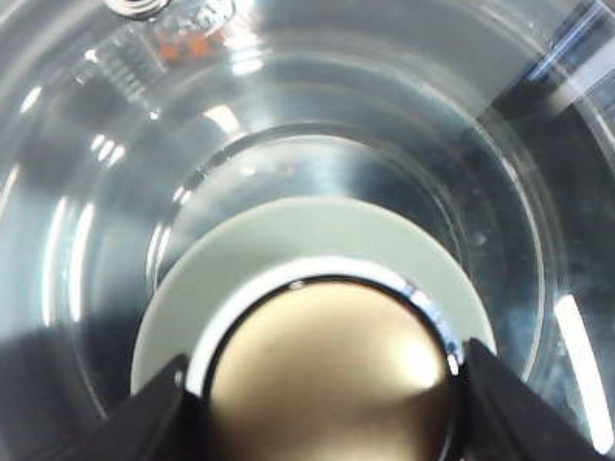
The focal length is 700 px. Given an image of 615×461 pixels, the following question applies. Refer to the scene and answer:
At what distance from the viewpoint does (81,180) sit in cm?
24.5

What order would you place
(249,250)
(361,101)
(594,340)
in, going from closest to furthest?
1. (249,250)
2. (594,340)
3. (361,101)

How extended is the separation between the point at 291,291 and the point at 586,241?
0.164 m

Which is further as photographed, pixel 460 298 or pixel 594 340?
pixel 594 340

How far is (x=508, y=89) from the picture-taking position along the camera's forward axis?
0.739 feet

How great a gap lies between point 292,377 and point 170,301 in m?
0.034

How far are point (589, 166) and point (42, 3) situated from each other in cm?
16.5

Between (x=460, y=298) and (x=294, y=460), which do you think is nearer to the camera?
(x=294, y=460)

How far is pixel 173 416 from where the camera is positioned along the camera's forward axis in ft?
0.334

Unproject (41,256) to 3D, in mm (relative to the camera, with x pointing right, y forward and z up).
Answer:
(-91, 247, -9)

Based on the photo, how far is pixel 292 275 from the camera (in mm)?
113

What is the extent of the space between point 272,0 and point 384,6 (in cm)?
3.3

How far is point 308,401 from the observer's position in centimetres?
11.1

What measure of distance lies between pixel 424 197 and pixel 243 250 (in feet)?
0.563

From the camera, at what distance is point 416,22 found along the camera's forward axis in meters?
0.210

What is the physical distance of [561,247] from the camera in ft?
0.845

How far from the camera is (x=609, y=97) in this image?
0.642ft

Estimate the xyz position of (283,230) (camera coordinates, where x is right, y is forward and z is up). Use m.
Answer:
(-0.005, 0.134, 0.000)

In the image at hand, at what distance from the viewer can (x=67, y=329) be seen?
0.262 m

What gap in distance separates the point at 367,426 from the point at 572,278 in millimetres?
168

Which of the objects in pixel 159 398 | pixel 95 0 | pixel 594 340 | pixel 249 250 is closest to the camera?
pixel 159 398

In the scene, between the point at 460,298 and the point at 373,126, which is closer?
the point at 460,298

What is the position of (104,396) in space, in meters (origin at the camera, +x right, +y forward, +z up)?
(-0.074, 0.266, -0.061)
